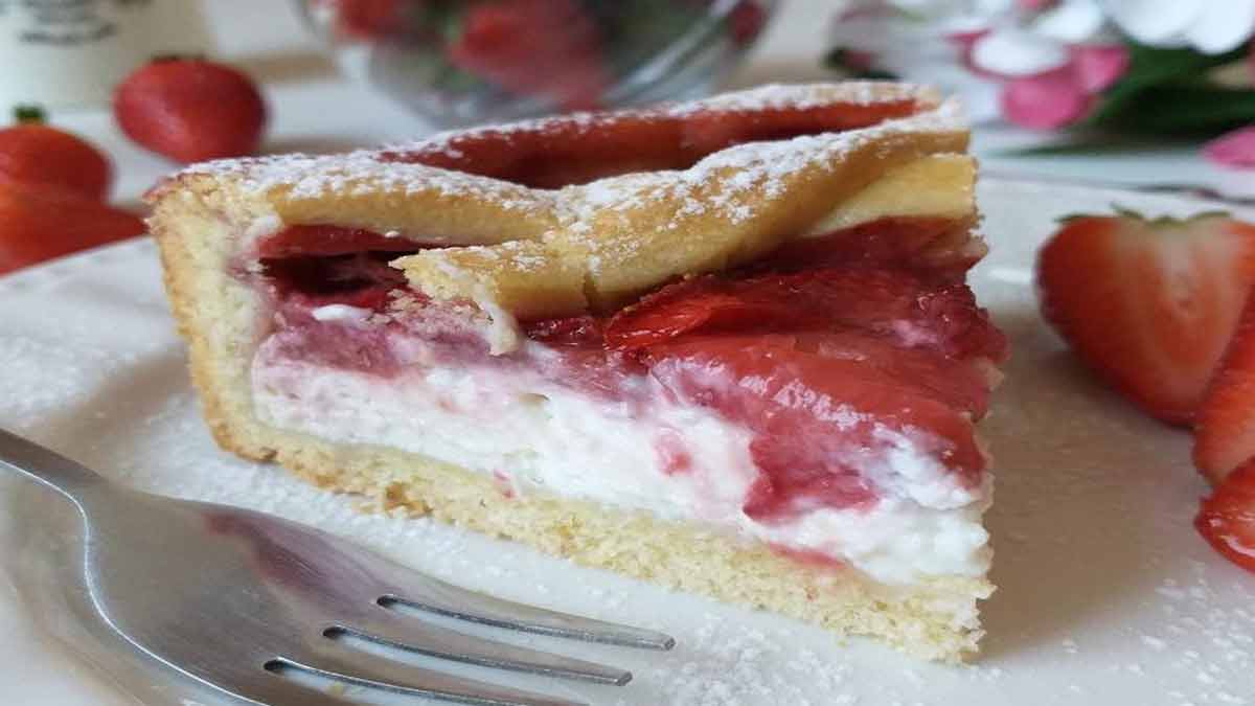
Between the whole strawberry near <190, 110> and the slice of strawberry tart near <626, 341>, what's closest to the camera? the slice of strawberry tart
